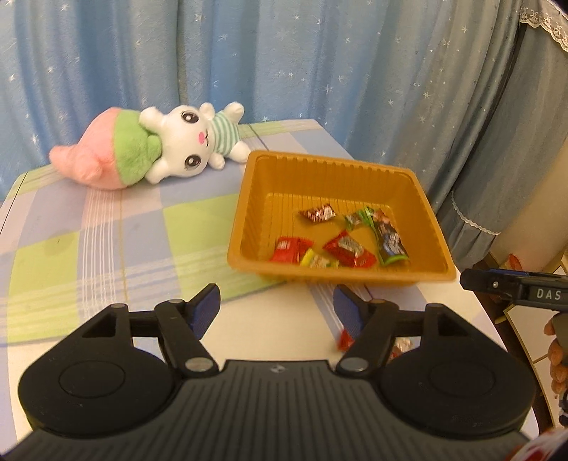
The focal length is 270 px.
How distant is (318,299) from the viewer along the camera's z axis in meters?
0.316

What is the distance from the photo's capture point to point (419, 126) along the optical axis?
3.255 ft

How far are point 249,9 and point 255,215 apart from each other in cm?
50.3

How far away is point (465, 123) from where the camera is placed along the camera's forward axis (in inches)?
36.18

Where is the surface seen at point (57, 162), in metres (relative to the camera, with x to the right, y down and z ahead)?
(-0.417, -0.120, 0.363)

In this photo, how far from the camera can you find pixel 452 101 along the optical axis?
0.853m

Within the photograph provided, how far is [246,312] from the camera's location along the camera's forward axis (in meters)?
0.295

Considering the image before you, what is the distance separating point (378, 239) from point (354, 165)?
0.402 ft

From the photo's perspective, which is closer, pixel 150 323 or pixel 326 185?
pixel 150 323

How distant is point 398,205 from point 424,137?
852mm

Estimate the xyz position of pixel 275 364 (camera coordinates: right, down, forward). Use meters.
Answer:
(0.000, 0.035, 0.061)

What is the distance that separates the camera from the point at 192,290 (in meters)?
0.306

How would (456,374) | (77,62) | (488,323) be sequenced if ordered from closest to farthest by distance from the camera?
(456,374)
(488,323)
(77,62)

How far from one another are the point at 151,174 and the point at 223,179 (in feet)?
0.413

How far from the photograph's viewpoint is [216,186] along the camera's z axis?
17.11 inches

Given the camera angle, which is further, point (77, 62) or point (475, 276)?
point (77, 62)

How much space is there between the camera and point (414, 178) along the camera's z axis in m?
0.390

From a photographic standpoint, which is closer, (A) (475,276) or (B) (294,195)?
(A) (475,276)

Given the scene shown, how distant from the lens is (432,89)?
85.5 centimetres

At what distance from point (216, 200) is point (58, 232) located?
28.5 centimetres

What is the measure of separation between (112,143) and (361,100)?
2.484ft

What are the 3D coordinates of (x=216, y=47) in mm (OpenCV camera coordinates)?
(-149, -436, 531)

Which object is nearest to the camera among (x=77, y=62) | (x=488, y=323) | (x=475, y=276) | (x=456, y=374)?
(x=456, y=374)
